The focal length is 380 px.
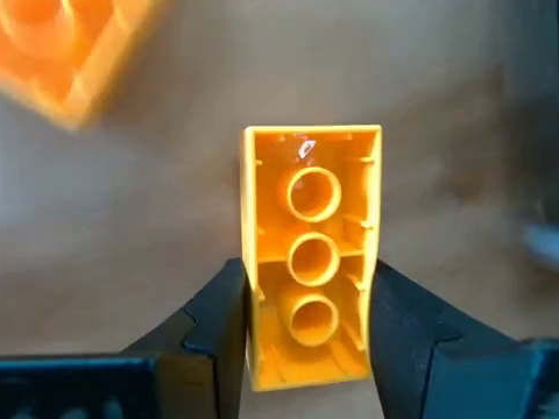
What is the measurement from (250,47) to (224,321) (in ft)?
0.244

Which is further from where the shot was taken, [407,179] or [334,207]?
[407,179]

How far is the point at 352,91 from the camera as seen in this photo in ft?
0.377

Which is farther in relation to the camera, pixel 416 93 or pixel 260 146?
pixel 416 93

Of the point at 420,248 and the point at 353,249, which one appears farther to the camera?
the point at 420,248

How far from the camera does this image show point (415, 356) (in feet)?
0.219

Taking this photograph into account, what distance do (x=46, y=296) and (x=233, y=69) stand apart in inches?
3.19

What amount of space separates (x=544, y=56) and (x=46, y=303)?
176mm

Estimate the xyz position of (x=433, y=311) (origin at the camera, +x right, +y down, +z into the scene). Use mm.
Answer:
(30, 20, 74)

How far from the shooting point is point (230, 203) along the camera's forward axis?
0.362ft

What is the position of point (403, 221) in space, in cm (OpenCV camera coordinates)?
(4.1, 0.4, 12.8)

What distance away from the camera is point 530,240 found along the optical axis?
14.4cm

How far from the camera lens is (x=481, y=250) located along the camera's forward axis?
139 mm

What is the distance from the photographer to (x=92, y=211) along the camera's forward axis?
0.100m

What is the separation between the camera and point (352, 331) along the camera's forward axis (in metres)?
0.094

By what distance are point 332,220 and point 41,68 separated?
7.3cm

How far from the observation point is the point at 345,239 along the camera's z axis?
0.097 m

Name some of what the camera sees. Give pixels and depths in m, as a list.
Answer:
- orange block [311,256]: 0.095 m
